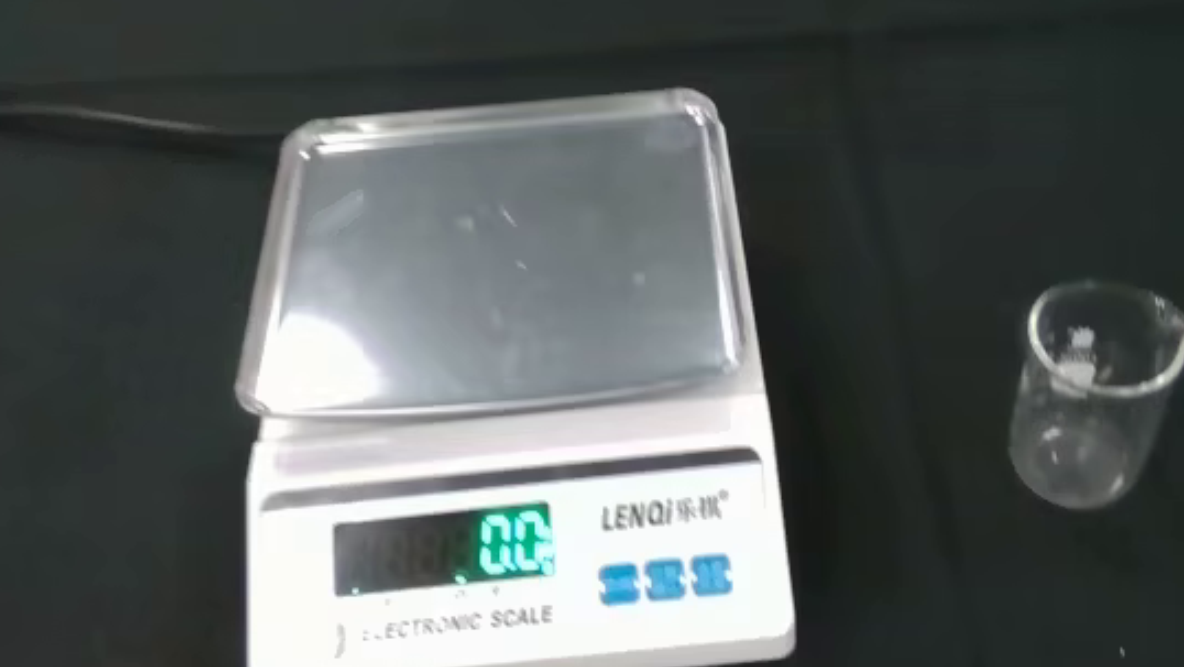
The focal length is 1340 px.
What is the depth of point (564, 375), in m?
0.48
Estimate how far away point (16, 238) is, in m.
0.64
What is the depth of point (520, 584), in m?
0.47
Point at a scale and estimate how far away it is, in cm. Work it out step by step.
Position in the image: (516, 458)
Endpoints: (263, 418), (760, 368)
Size in pixels = √((760 - 263)² + (418 - 368)²) = 500 px
Actual size ≈ 18.0 cm
Depth = focal length × actual size / size in pixels = 1340 × 18.0 / 500 = 48.2 cm
